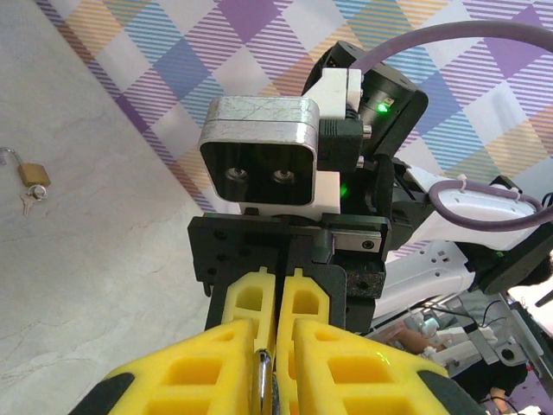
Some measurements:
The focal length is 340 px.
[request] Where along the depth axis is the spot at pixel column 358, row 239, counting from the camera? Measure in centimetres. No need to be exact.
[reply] Around 17 centimetres
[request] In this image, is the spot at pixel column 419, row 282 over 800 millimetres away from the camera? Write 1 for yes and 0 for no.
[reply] 0
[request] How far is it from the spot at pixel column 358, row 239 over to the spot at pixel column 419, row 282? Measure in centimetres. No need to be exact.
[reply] Around 29 centimetres
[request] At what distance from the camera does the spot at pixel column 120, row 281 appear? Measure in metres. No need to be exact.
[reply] Around 0.39 metres
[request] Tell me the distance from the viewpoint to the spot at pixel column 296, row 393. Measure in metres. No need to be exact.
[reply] Around 0.12 metres
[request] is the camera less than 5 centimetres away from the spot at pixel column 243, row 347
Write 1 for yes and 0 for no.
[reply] 0
